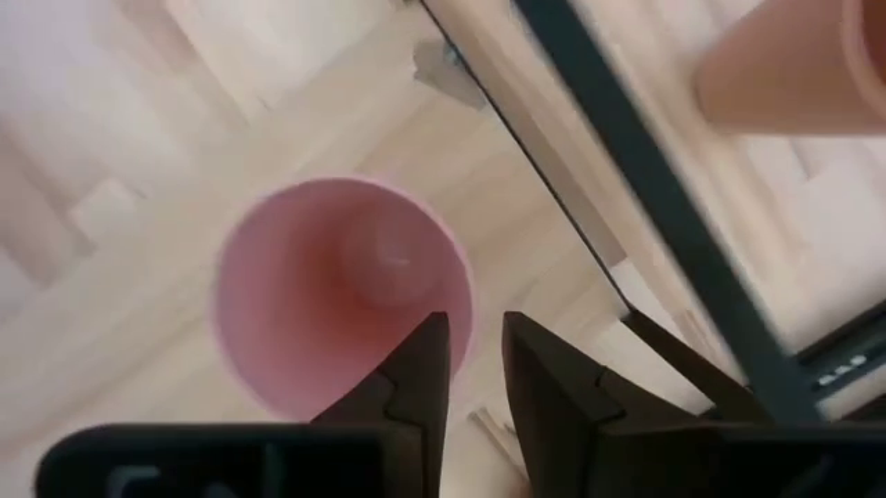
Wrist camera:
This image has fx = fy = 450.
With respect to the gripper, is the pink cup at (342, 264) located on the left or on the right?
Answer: left
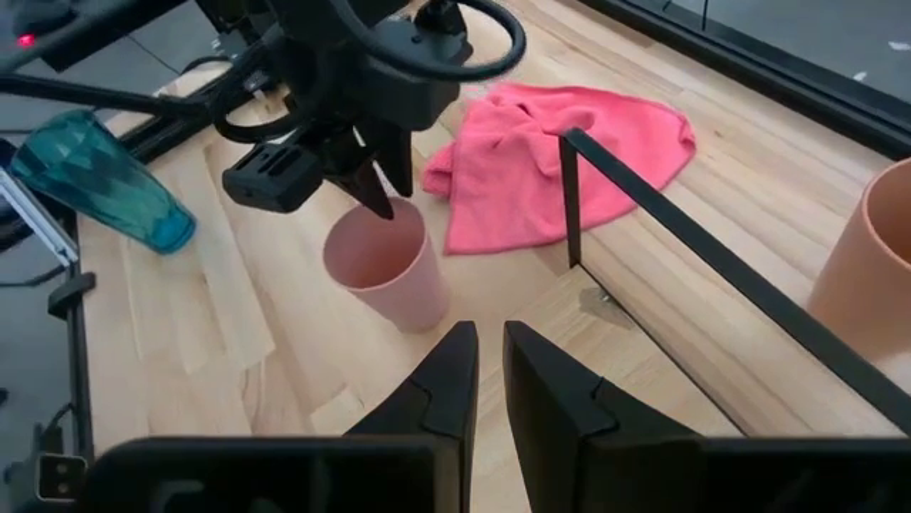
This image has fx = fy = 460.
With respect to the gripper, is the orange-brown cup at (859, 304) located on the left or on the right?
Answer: right
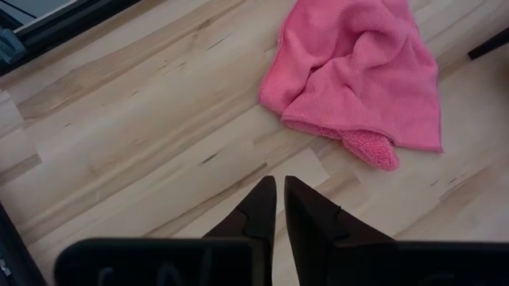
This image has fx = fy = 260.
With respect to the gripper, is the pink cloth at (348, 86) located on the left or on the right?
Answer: right
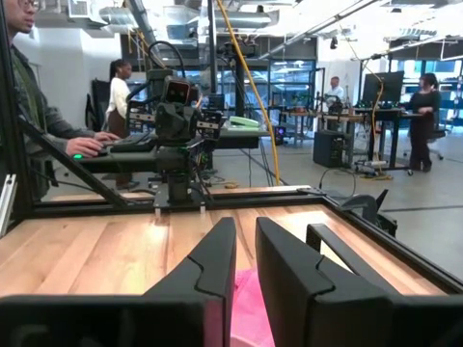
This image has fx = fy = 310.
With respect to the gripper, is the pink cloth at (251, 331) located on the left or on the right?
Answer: right
